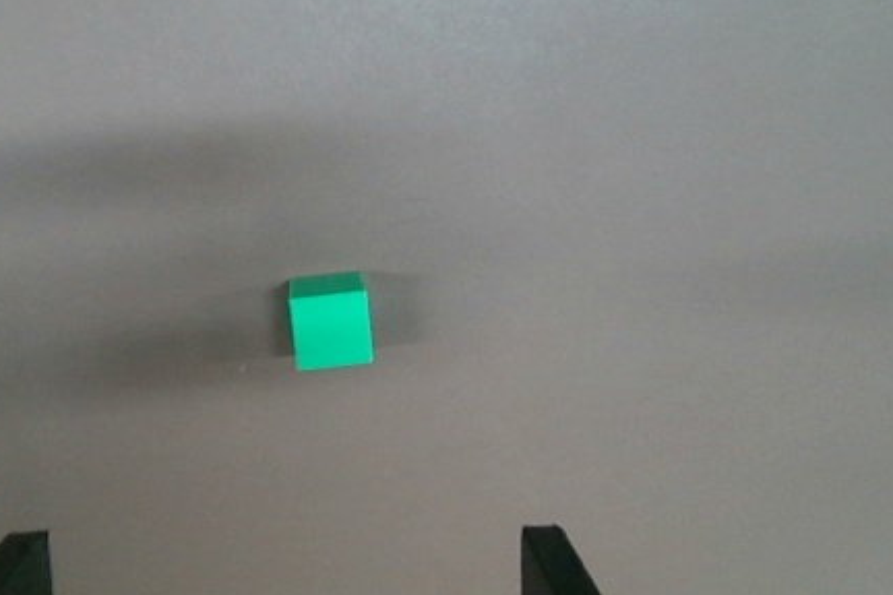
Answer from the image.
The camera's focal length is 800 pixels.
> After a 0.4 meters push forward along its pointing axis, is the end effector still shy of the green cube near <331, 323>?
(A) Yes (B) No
B
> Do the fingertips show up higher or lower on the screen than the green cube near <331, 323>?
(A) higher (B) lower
B
